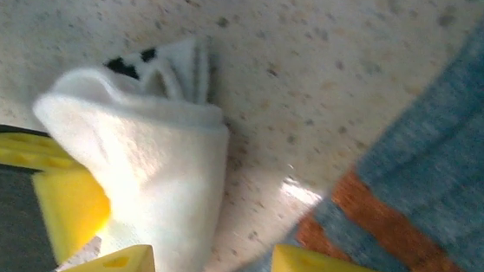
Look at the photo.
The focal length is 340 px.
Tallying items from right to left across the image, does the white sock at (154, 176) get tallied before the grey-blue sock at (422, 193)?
no

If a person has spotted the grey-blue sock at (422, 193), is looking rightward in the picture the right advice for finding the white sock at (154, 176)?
no

